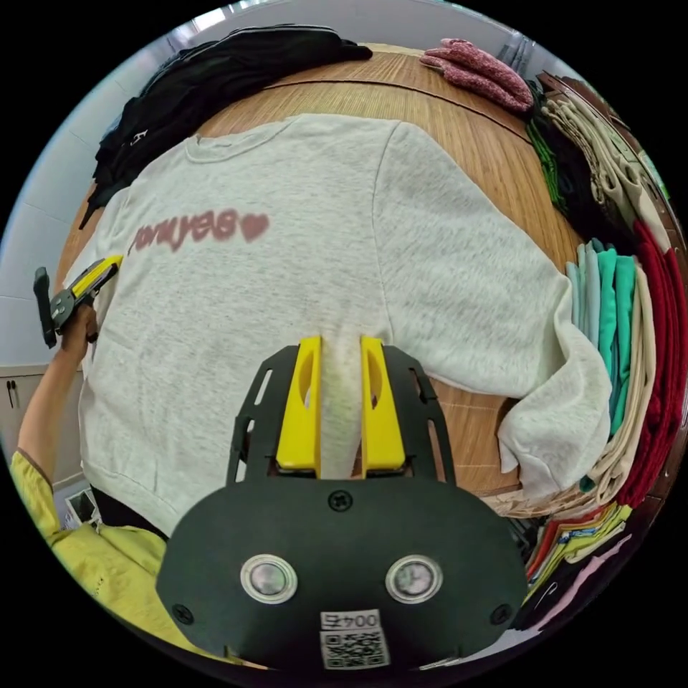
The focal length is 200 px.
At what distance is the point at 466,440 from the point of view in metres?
0.188

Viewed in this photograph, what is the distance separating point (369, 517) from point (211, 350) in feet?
0.720

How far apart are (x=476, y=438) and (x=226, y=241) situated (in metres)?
0.378

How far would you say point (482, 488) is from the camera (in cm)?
18.2

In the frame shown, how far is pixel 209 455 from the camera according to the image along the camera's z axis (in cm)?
19.4

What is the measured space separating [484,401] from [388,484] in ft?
0.671

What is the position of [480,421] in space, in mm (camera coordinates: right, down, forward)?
(159, 83, 188)

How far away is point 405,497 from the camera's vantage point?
0.045 metres

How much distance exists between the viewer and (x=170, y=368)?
0.649ft

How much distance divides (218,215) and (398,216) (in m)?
0.229

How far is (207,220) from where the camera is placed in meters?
0.203

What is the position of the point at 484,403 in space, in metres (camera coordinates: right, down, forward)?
(0.162, 0.063, 0.188)

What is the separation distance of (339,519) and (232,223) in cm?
28.8

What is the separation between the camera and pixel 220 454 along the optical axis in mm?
192

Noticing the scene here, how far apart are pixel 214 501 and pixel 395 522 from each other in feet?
0.171

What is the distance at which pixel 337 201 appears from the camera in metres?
0.190

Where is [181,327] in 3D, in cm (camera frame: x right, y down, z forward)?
(-19.7, -2.4, 19.9)

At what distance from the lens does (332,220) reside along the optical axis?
0.621ft
